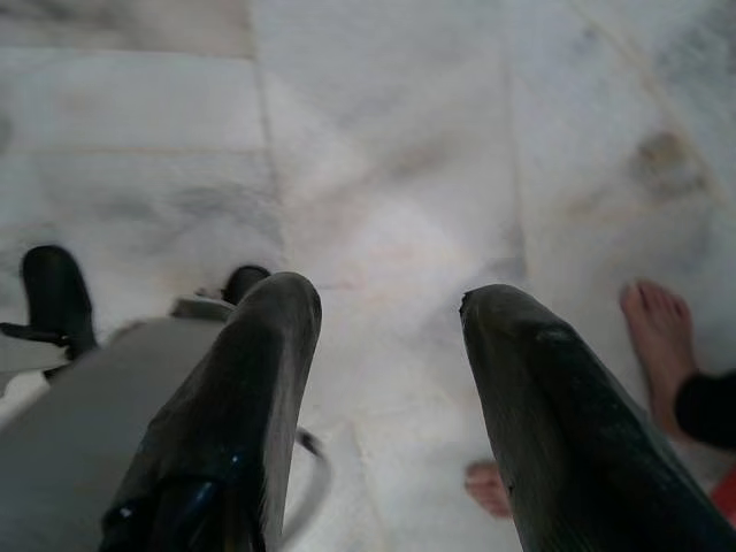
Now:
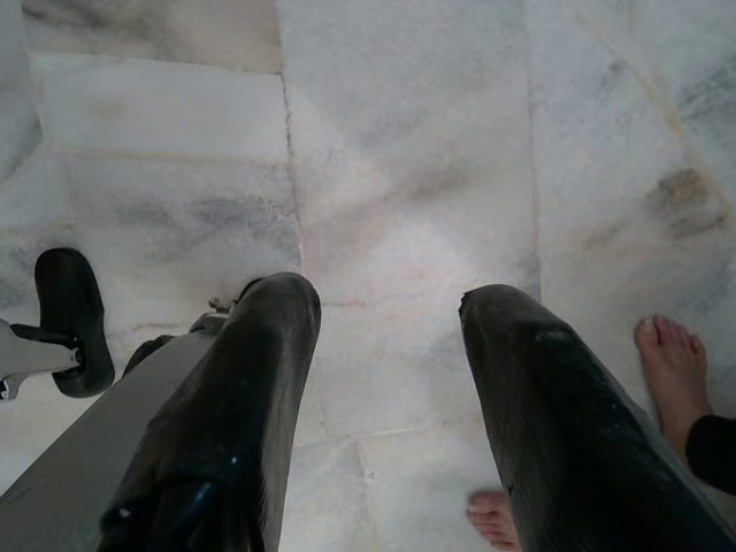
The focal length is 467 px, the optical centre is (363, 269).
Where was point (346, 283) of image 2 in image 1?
[332, 265]
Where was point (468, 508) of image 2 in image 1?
[466, 480]
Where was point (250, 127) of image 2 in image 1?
[225, 113]
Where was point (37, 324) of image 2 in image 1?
[24, 323]
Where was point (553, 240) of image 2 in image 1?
[536, 211]
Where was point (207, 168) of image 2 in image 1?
[185, 158]
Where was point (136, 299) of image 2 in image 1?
[122, 294]
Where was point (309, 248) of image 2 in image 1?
[293, 233]
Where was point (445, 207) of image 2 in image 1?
[426, 184]
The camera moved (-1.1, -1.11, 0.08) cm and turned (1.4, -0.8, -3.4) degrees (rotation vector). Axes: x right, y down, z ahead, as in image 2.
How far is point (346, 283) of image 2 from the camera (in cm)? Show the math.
Match in image 1: (332, 265)
Lens distortion: small
Corrected for the turn = (332, 265) rotated by (-1.4, 0.8, 3.4) degrees = (338, 275)
Shift in x = 338 − 346 = -8 px, too small to triangulate
Depth by eye ≈ 64.5 cm
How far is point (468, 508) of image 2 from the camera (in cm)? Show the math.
Match in image 1: (466, 480)
Lens distortion: small
Corrected for the turn = (466, 480) rotated by (-1.4, 0.8, 3.4) degrees = (461, 501)
Shift in x = 461 − 468 = -7 px, too small to triangulate
Depth by eye ≈ 69.2 cm
